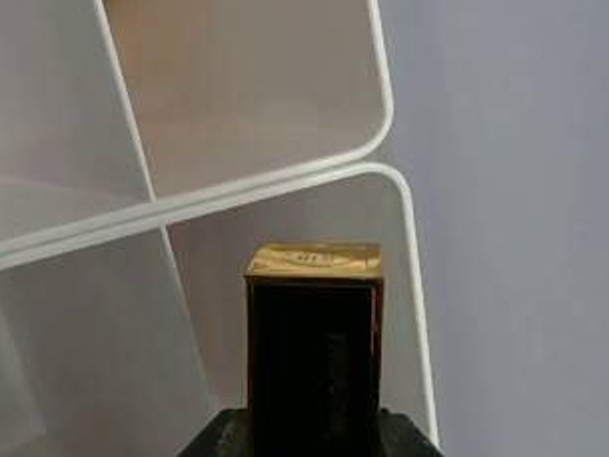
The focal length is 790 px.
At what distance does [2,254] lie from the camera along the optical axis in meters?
0.147

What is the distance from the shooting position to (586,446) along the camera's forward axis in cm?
35.4

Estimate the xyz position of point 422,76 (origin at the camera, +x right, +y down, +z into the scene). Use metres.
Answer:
(0.052, -0.066, 0.355)

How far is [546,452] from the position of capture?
0.375 metres

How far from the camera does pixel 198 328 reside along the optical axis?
247 mm

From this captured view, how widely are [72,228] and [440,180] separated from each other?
0.244m

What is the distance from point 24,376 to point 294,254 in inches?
5.88

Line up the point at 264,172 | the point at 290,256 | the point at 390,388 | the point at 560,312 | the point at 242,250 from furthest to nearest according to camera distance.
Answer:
the point at 560,312, the point at 242,250, the point at 390,388, the point at 264,172, the point at 290,256

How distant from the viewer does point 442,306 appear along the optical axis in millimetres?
397

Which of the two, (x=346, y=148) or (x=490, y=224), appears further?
(x=490, y=224)

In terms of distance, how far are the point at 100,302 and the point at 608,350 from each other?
22.6cm

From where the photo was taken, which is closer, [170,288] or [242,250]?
[170,288]

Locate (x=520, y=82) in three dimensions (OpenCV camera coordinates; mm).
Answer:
(85, -57, 317)

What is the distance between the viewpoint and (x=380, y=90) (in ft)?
0.542

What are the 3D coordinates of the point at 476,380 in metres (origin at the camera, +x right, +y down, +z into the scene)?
(0.088, 0.078, 0.396)

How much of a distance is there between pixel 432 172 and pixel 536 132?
63 millimetres

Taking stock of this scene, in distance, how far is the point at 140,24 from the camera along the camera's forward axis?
214 mm

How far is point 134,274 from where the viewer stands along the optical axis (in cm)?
17.1

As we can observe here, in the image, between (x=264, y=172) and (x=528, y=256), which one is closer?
(x=264, y=172)

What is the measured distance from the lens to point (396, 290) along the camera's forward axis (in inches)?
7.15

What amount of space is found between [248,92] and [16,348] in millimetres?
121

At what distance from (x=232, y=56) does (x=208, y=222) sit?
0.050m

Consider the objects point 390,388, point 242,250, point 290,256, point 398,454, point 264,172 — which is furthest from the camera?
point 242,250
